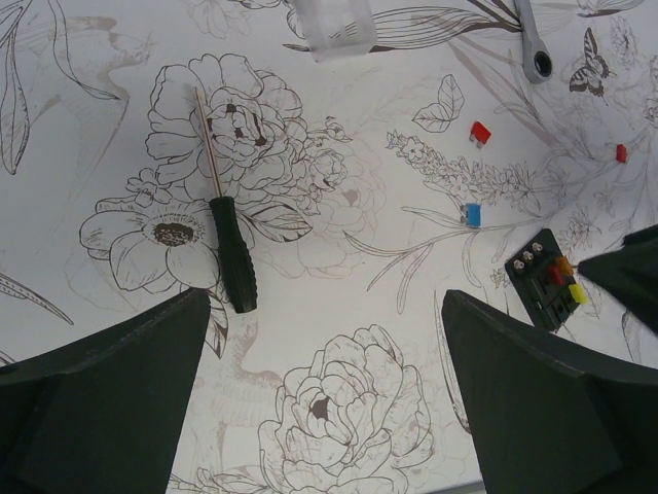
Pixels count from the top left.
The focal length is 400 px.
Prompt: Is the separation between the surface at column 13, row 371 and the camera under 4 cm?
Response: No.

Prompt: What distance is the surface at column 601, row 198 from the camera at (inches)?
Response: 17.1 in.

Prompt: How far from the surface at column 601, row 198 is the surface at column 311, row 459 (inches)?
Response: 15.8 in.

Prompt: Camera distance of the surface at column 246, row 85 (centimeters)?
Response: 27.6 cm.

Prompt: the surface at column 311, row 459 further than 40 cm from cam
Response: No.

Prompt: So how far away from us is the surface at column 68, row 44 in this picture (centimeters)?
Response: 23.3 cm.

